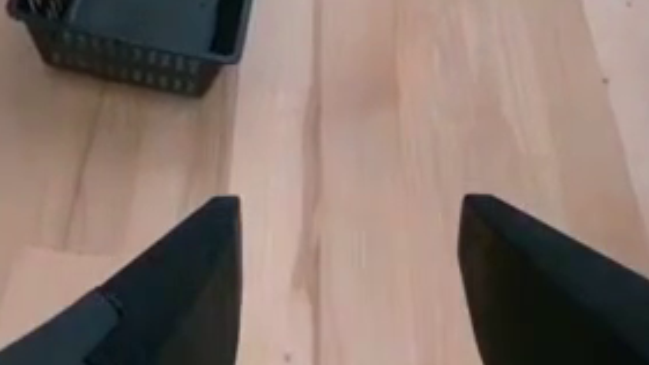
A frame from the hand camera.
Input: depth of the point at (209, 301)
Answer in a sentence.
Output: It's roughly 3.1 inches from the lens.
Input: Distance from the point at (160, 128) to the point at (603, 213)? Answer in a sentence.
Output: That's roughly 9.7 inches.
Input: how far is the point at (571, 359) from the point at (209, 301) in real life
Tell me briefly.
Output: 1.5 inches or so.
Input: camera to the point at (160, 128) distance pls
Answer in a sentence.
Output: It's roughly 15.0 inches from the lens.
Input: how far away is the point at (571, 359) from the camera in this shot
Tell me briefly.
Output: Somewhere near 3.1 inches.
Input: Relative to the camera, is the point at (356, 93) farther off than the point at (580, 359)?
Output: Yes
Input: Can you tell how far the point at (128, 123) is from the camera? Tell me briefly.
Output: 14.8 inches or so.
Input: Let me know the depth of the point at (603, 213). Tell me briefly.
Output: Depth: 16.8 inches.
